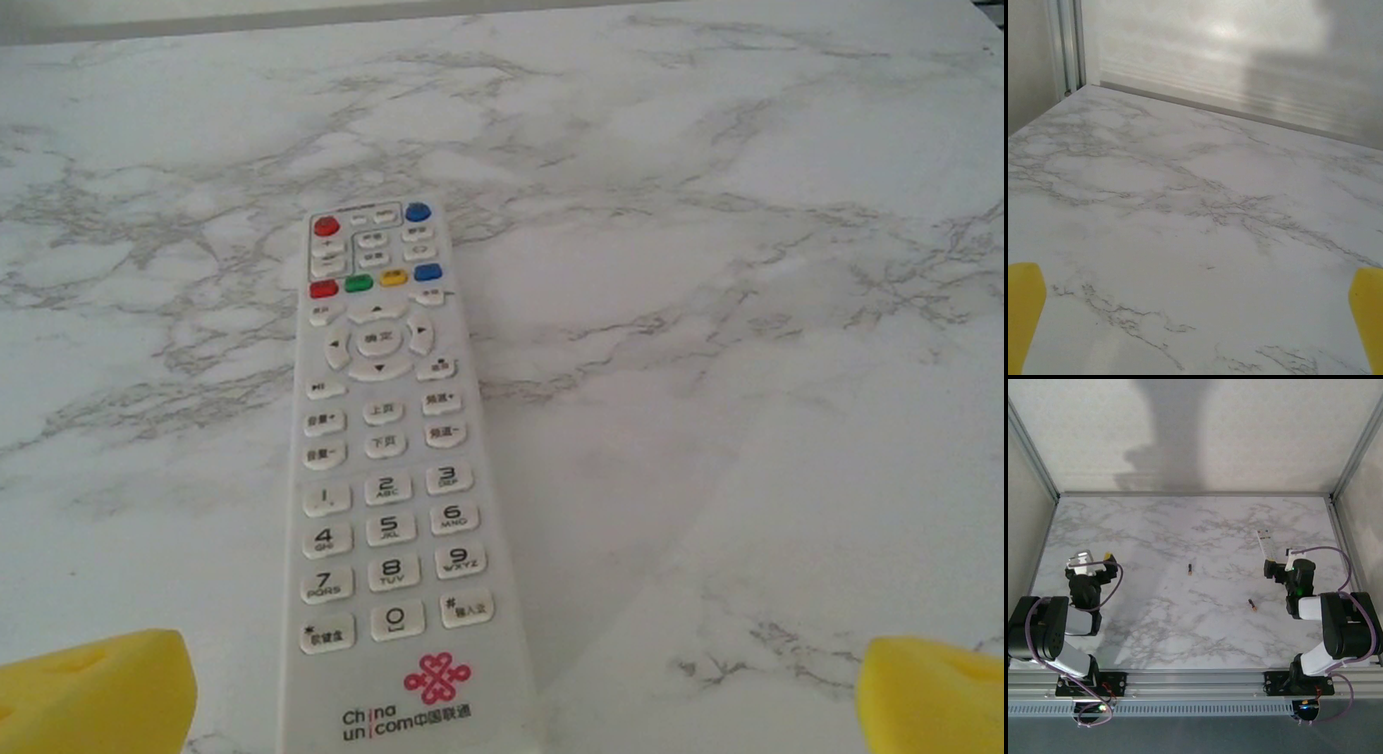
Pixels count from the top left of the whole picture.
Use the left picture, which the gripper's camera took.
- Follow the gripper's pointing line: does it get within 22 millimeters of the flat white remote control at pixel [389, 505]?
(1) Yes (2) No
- 2
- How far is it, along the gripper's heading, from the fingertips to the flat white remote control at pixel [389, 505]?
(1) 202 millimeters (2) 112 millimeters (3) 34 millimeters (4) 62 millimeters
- 4
